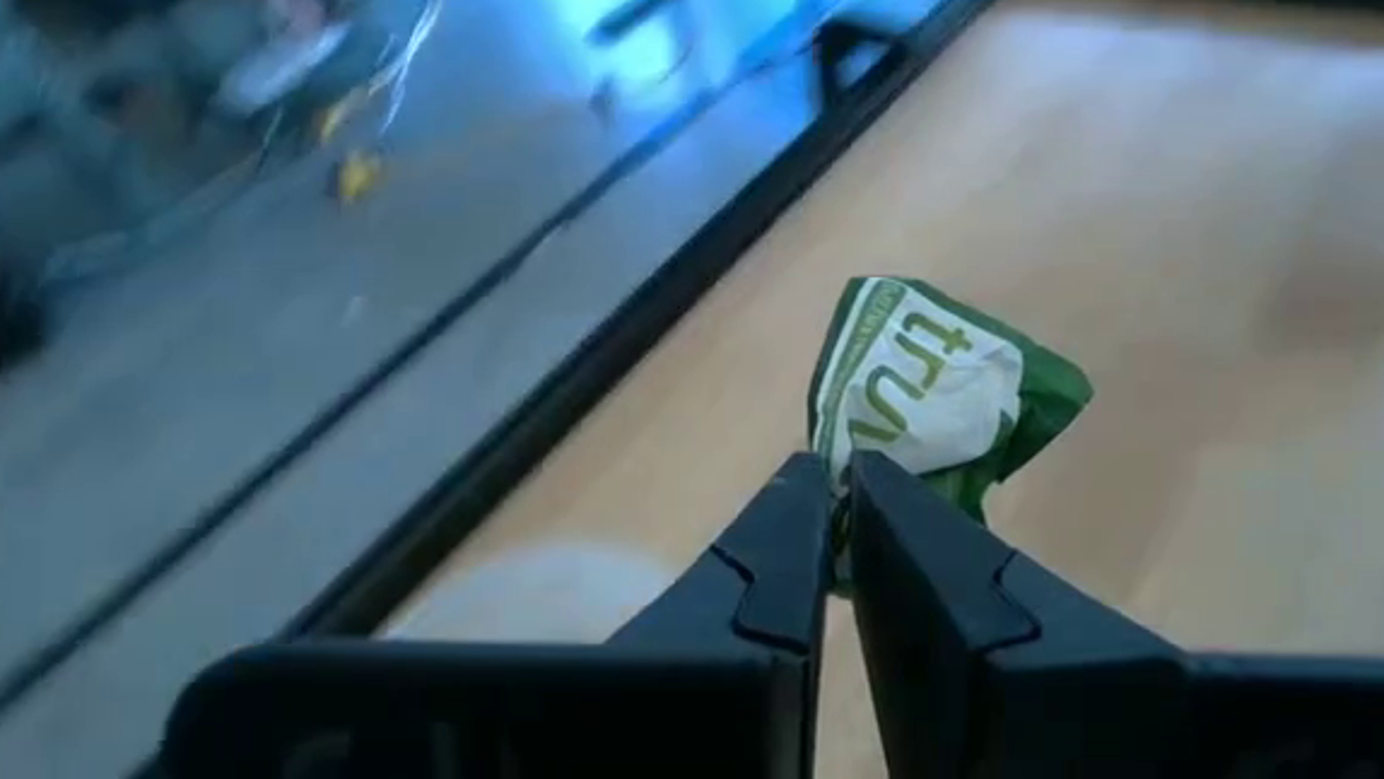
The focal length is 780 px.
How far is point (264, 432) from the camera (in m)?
1.70
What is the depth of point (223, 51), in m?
2.77
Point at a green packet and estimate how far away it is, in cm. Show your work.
Pixel: (941, 391)
Edge pixels: (822, 352), (1033, 457)
Apparent span = √((1033 − 822)² + (457 − 352)²) = 236 px
Real span ≈ 3.6 cm
Depth = focal length × real span ÷ apparent span = 780 × 3.6 ÷ 236 = 11.9 cm
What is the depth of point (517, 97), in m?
2.62
